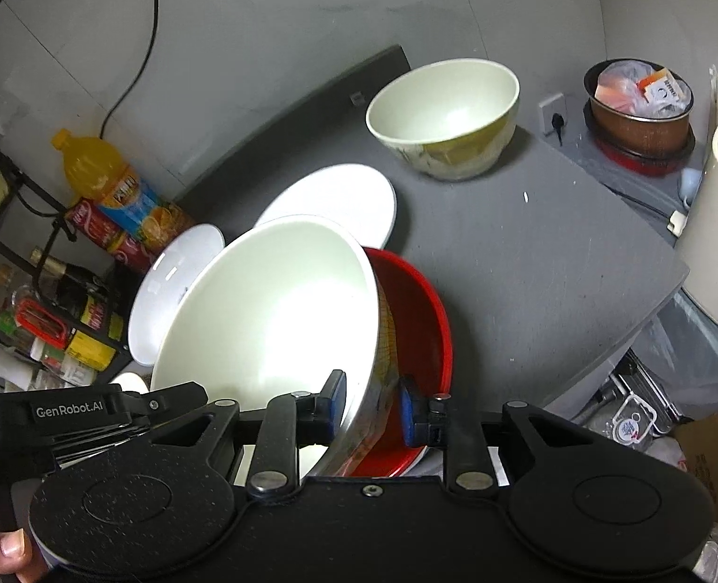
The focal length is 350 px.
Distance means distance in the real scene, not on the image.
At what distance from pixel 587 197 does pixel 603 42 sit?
26.52 inches

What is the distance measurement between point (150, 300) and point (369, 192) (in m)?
0.326

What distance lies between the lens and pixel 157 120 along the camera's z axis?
0.387m

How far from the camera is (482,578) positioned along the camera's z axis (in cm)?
3.2

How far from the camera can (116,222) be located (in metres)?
0.390

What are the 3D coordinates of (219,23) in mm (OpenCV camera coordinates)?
(-185, -347, 324)

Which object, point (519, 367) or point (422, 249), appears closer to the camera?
point (519, 367)

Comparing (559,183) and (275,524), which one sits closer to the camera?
(275,524)

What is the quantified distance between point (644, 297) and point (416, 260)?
0.596ft

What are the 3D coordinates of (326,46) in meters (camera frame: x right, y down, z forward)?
(-0.050, -0.346, 0.403)

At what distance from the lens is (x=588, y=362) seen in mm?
182

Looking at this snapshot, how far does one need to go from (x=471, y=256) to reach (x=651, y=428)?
59.2 cm

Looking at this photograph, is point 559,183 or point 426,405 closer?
point 426,405

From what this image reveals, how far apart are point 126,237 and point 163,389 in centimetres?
40.8

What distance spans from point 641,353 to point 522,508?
554 millimetres

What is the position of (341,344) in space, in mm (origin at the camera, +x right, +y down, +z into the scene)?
(-9, 26, 171)

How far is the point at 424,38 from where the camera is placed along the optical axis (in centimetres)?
43.1

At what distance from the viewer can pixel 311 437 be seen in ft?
0.305

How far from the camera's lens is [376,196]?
307 millimetres

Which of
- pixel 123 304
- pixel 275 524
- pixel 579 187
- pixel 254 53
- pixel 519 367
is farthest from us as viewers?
pixel 123 304

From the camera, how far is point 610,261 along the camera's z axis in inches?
7.96

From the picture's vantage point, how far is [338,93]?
44.9 centimetres

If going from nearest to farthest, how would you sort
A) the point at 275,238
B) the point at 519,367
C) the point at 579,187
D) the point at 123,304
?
the point at 275,238 < the point at 519,367 < the point at 579,187 < the point at 123,304
